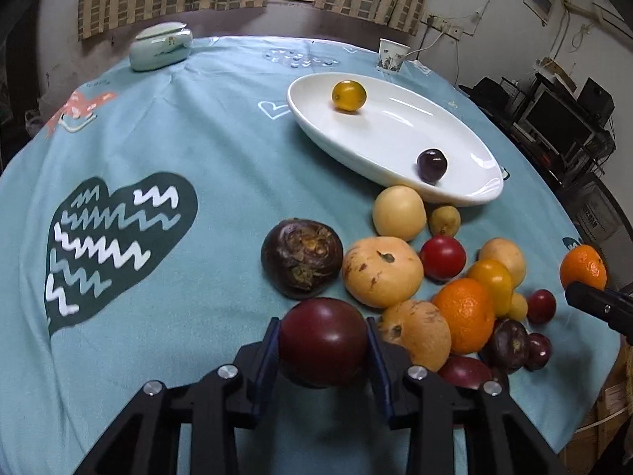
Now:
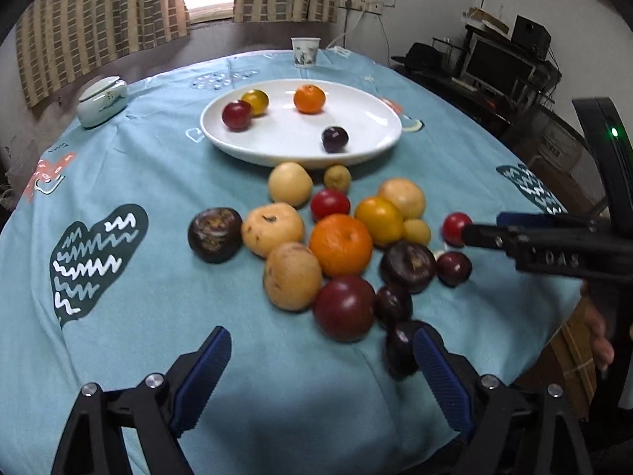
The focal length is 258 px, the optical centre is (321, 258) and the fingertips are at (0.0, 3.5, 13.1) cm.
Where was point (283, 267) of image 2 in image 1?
[427, 333]
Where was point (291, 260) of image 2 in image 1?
[438, 327]
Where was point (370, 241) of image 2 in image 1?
[493, 316]
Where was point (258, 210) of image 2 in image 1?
[367, 240]
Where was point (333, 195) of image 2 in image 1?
[451, 245]
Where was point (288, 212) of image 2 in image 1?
[408, 254]
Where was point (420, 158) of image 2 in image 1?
[509, 214]
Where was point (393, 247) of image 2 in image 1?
[500, 323]
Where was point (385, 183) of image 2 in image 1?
[495, 241]
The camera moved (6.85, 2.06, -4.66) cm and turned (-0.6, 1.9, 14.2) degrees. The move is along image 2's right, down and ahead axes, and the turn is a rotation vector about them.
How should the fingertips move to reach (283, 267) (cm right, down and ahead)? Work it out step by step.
Same point in image 1: (427, 333)
Lens distortion: small
Corrected for the turn = (427, 333) rotated by (0.6, -1.9, -14.2) degrees = (431, 302)
Parallax in x = 431 - 283 = 148 px
Pixels from centre = 431 - 321 = 110 px
Depth = (focal length * move right - pixels from centre * move ahead) / parallax = (258 * 6.85 - 110 * (-4.66)) / 148 = (1767.3 - (-512.6)) / 148 = 2279.9 / 148 = 15.4 cm
Right of the camera = (x - centre x) * depth / focal length = (283 - 321) * 15.4 / 258 = -2.3 cm
Down from the camera = (y - centre y) * depth / focal length = (267 - 258) * 15.4 / 258 = 0.5 cm
From the fingertips = (right, down, depth) - fingertips = (-2.3, 0.5, 15.4) - (0.0, 3.5, 13.1) = (-2.3, -3.0, 2.3) cm
Would closing now pinch that exact spot? no
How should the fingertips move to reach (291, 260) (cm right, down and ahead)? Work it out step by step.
Same point in image 1: (438, 327)
Lens distortion: noticeable, but triangulation still works here
Corrected for the turn = (438, 327) rotated by (0.6, -1.9, -14.2) degrees = (440, 294)
Parallax in x = 440 - 291 = 149 px
Pixels from centre = 440 - 321 = 119 px
Depth = (focal length * move right - pixels from centre * move ahead) / parallax = (258 * 6.85 - 119 * (-4.66)) / 149 = (1767.3 - (-554.54)) / 149 = 2321.84 / 149 = 15.6 cm
Right of the camera = (x - centre x) * depth / focal length = (291 - 321) * 15.6 / 258 = -1.8 cm
Down from the camera = (y - centre y) * depth / focal length = (260 - 258) * 15.6 / 258 = 0.1 cm
From the fingertips = (right, down, depth) - fingertips = (-1.8, 0.1, 15.6) - (0.0, 3.5, 13.1) = (-1.8, -3.4, 2.5) cm
Would closing now pinch that exact spot? no
